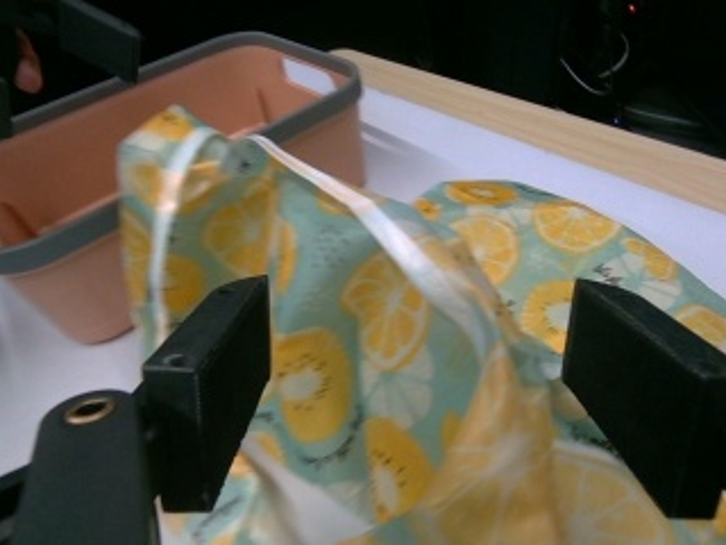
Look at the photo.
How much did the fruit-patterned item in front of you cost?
Can't tell from the photo.
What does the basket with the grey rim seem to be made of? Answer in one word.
Plastic
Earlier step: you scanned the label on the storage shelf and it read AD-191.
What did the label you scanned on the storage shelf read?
AD-191
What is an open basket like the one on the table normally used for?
It is normally used for holding and storing small items.
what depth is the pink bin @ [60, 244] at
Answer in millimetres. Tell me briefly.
Approximately 263 mm.
